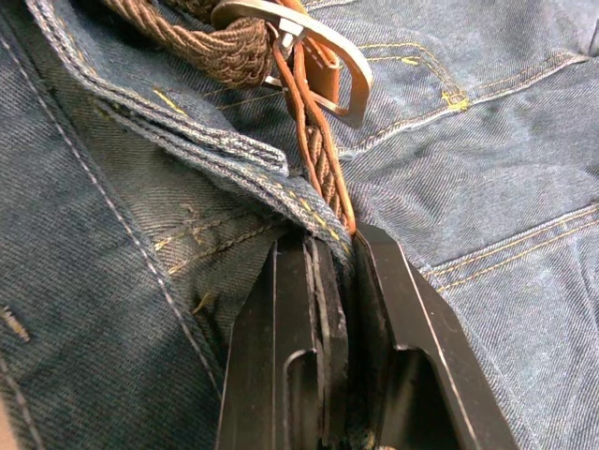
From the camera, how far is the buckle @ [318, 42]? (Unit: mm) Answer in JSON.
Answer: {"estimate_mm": 96}
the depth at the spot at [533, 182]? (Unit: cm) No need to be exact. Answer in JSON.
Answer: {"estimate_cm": 16}
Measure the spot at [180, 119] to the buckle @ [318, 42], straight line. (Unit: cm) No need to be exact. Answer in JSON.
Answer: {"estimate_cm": 4}
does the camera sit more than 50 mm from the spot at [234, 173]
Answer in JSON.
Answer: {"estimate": true}
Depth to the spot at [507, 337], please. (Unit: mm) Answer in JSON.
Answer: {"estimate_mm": 119}
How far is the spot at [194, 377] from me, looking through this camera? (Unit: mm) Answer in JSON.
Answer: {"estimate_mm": 85}
